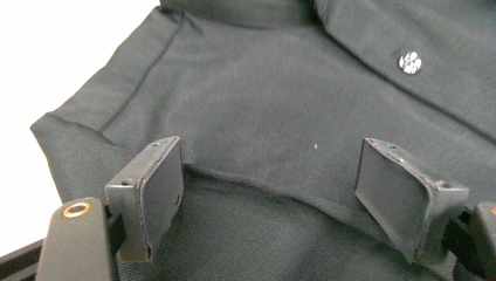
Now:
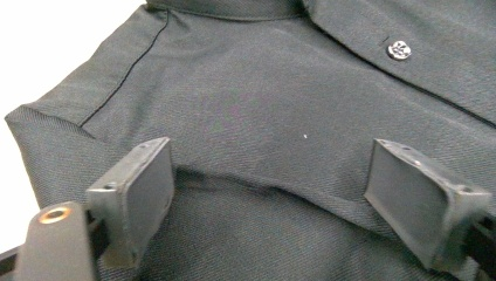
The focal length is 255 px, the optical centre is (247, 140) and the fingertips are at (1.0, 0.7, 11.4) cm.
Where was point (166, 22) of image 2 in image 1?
[181, 26]
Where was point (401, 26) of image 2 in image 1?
[414, 38]
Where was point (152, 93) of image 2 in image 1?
[167, 98]
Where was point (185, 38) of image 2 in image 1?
[199, 42]
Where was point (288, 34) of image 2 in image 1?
[301, 42]
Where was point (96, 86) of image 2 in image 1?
[113, 91]
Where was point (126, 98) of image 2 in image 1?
[142, 103]
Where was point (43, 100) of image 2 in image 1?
[65, 106]
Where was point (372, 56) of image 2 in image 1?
[383, 68]
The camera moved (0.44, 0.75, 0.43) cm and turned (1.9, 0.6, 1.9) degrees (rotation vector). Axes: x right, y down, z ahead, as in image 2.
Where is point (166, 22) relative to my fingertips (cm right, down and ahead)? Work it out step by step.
Match in image 1: (181, 26)
Lens distortion: small
Corrected for the turn = (181, 26) rotated by (-1.9, -0.6, -1.9) degrees = (176, 38)
Shift in y = 38 - 22 = 16 px
Pixels from centre = 38 - 140 = -102 px
Depth = (focal length * move down - pixels from centre * move ahead) / shift = (255 * 0.75 - (-102) * 0.43) / 16 = (191.25 - (-43.86)) / 16 = 235.11 / 16 = 14.7 cm
Right of the camera = (x - centre x) * depth / focal length = (166 - 247) * 14.7 / 255 = -4.7 cm
Down from the camera = (y - centre y) * depth / focal length = (22 - 140) * 14.7 / 255 = -6.8 cm
From the fingertips = (right, down, depth) - fingertips = (-4.7, -6.8, 14.7) - (1.0, 0.7, 11.4) = (-5.7, -7.5, 3.3) cm
Between the fingers? no
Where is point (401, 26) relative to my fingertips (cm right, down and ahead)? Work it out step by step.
Match in image 1: (414, 38)
Lens distortion: small
Corrected for the turn = (414, 38) rotated by (-1.9, -0.6, -1.9) degrees = (405, 43)
Shift in y = 43 - 26 = 17 px
Pixels from centre = 43 - 140 = -97 px
Depth = (focal length * move down - pixels from centre * move ahead) / shift = (255 * 0.75 - (-97) * 0.43) / 17 = (191.25 - (-41.71)) / 17 = 232.96 / 17 = 13.7 cm
Right of the camera = (x - centre x) * depth / focal length = (401 - 247) * 13.7 / 255 = 8.3 cm
Down from the camera = (y - centre y) * depth / focal length = (26 - 140) * 13.7 / 255 = -6.1 cm
From the fingertips = (right, down, depth) - fingertips = (8.3, -6.1, 13.7) - (1.0, 0.7, 11.4) = (7.3, -6.8, 2.3) cm
Between the fingers? no
